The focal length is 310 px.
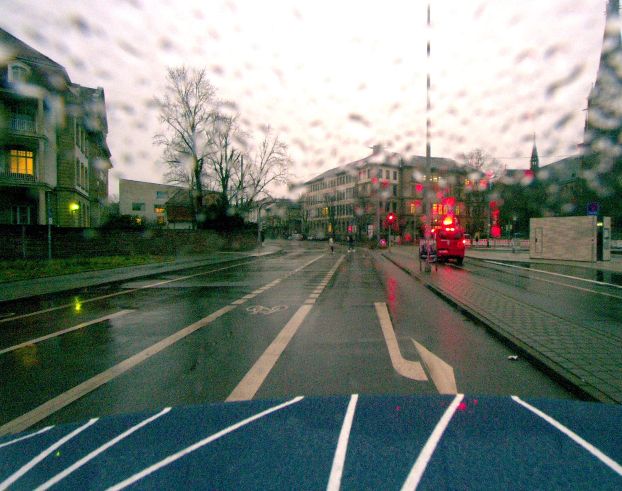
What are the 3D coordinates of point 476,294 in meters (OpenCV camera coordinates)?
(4.29, 1.26, 7.51)

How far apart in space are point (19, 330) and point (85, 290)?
190 inches

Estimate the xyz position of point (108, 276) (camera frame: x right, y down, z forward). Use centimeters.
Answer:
(-840, 130, 1484)

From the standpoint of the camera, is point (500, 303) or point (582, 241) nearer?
point (500, 303)

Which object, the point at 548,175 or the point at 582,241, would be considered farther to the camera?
the point at 548,175

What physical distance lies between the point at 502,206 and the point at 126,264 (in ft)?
214

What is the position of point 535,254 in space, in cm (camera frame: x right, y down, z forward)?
(1521, 60, 1900)

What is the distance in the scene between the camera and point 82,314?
8320mm

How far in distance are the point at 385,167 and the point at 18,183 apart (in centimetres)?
6534

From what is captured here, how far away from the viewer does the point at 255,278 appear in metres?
13.6

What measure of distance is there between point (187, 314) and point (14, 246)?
22.7 metres

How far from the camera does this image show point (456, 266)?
50.6 ft

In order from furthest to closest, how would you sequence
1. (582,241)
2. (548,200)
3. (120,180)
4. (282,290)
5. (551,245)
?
(120,180) → (548,200) → (551,245) → (582,241) → (282,290)

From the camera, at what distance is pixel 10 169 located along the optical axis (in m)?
33.4

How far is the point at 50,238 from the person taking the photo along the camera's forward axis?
2419 cm

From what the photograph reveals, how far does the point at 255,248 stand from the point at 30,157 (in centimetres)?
2251

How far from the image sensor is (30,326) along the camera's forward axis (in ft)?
24.5

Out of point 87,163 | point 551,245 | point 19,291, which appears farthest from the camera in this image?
point 87,163

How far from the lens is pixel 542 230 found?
60.7ft

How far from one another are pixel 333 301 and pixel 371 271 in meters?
6.78

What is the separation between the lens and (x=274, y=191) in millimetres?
38306

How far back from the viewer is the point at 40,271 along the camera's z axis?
15.4 metres

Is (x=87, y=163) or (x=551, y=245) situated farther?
(x=87, y=163)
